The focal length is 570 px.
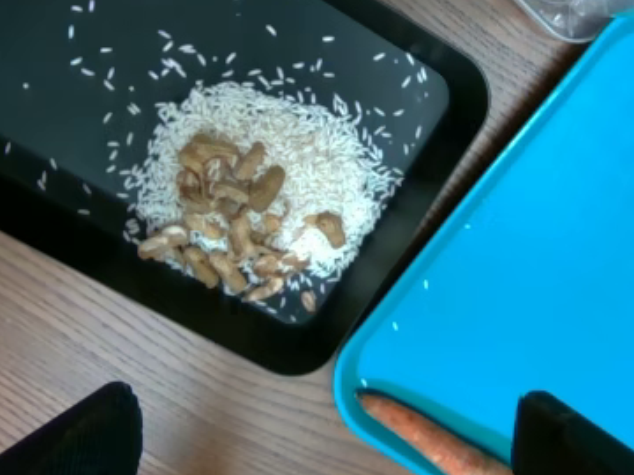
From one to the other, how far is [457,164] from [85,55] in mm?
203

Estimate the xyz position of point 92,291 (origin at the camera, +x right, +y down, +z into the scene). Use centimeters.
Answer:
(-13.0, 3.1, 33.6)

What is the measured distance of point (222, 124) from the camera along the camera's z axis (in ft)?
0.988

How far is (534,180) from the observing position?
0.311 metres

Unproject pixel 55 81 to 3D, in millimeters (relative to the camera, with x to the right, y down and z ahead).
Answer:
(-138, -82, 300)

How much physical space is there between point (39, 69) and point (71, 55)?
0.062 feet

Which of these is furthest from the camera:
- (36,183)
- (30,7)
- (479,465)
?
(479,465)

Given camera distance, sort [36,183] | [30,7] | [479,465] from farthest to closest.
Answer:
[479,465], [36,183], [30,7]

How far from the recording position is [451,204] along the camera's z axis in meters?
0.318

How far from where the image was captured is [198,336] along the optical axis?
34.4cm

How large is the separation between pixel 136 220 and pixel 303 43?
13.4 centimetres

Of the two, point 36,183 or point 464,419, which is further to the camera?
point 464,419

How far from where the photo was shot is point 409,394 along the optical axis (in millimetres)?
352

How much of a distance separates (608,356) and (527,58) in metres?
0.184

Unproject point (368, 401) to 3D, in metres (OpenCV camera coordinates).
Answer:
(0.031, 0.098, 0.345)

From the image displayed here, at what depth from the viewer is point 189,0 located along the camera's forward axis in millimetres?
288

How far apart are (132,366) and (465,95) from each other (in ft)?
0.817

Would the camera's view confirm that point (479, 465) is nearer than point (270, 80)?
No

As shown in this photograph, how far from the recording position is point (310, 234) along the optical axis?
0.313 metres

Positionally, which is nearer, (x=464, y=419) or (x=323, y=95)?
(x=323, y=95)

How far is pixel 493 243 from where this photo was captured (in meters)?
0.323

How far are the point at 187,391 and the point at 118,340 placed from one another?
0.170ft

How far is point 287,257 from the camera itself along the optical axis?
1.045ft
